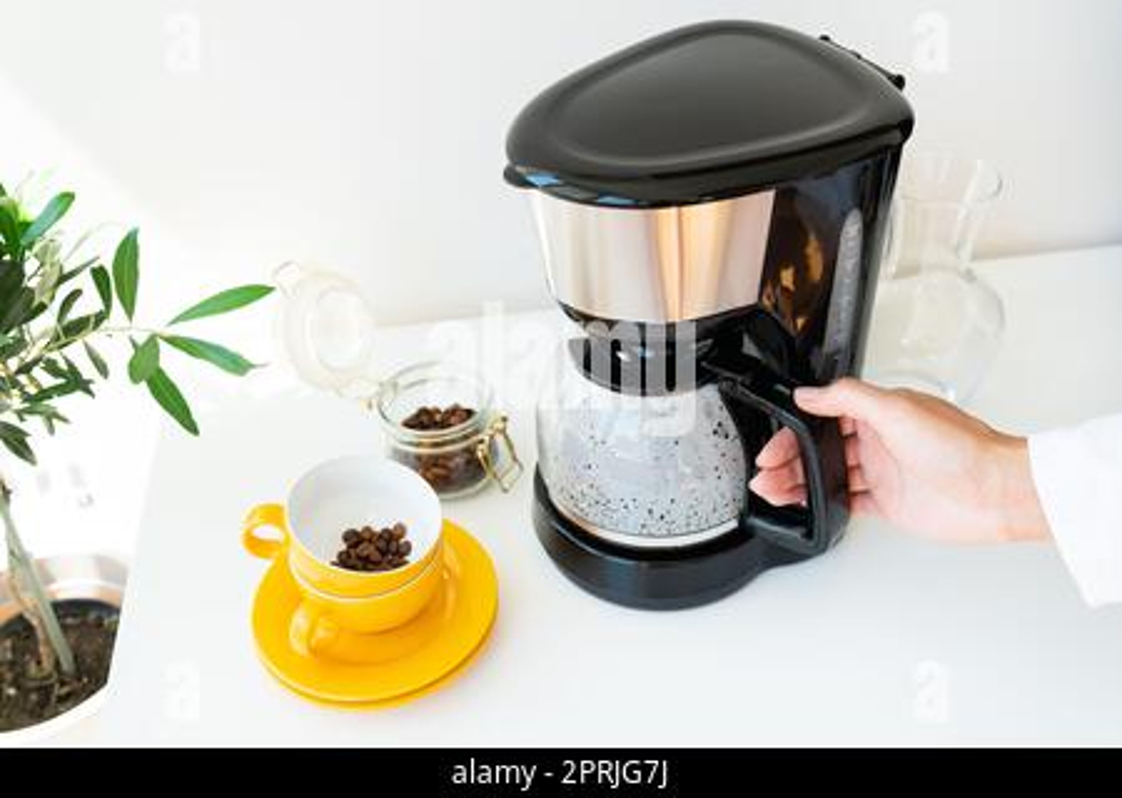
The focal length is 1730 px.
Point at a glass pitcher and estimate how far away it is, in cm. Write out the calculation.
Location: (936, 283)
Edges: (931, 392), (943, 153)
Span in pixels = sqrt((943 - 931)**2 + (392 - 153)**2) = 239 px
Real span ~ 16.8 cm
Depth = focal length * real span / span in pixels = 1730 * 16.8 / 239 = 121.6 cm
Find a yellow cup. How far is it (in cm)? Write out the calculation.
Location: (322, 539)
Edges: (292, 642), (410, 470)
Span in pixels = sqrt((410 - 292)**2 + (642 - 470)**2) = 209 px
Real span ~ 12.7 cm
Depth = focal length * real span / span in pixels = 1730 * 12.7 / 209 = 105.1 cm
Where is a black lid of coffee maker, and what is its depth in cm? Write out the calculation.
Location: (706, 118)
Edges: (507, 148), (901, 88)
Span in pixels = sqrt((901 - 507)**2 + (148 - 88)**2) = 399 px
Real span ~ 21.2 cm
Depth = focal length * real span / span in pixels = 1730 * 21.2 / 399 = 91.9 cm
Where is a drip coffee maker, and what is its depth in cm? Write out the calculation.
Location: (701, 298)
Edges: (652, 607), (746, 23)
Span in pixels = sqrt((746 - 652)**2 + (607 - 23)**2) = 592 px
Real span ~ 32.8 cm
Depth = focal length * real span / span in pixels = 1730 * 32.8 / 592 = 95.9 cm
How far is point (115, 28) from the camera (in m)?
1.15
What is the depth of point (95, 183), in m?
1.22
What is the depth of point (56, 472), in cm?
143.6
